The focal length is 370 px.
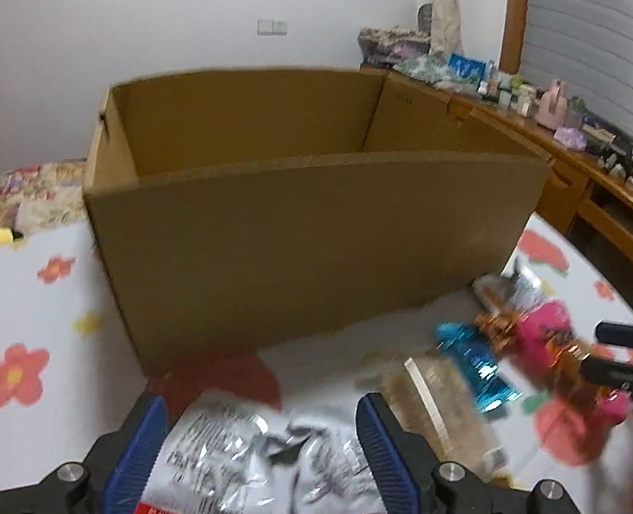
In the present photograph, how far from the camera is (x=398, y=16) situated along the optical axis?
1948 mm

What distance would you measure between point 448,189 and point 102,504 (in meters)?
0.201

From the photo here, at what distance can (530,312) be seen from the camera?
24.0 centimetres

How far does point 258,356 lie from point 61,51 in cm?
193.8

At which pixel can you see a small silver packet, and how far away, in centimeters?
[327, 475], 14.3 centimeters

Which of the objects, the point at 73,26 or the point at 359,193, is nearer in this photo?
the point at 359,193

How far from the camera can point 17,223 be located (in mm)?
693

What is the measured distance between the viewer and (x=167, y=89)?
0.293m

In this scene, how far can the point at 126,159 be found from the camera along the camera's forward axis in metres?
0.270

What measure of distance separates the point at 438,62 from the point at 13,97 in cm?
223.9

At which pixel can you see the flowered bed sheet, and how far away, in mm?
(42, 297), 220 mm

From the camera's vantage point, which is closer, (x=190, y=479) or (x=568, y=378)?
(x=190, y=479)

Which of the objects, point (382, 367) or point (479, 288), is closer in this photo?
point (382, 367)

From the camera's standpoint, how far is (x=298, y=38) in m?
1.827

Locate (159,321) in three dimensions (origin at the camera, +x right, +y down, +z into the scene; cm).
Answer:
(-7.5, 3.0, 16.1)

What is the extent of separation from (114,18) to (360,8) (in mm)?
1377

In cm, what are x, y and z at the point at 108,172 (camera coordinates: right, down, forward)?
(-10.4, -4.7, 16.2)

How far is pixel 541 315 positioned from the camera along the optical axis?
0.237m

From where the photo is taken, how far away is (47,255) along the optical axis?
0.257 m

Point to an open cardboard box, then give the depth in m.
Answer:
(315, 243), 0.173 m
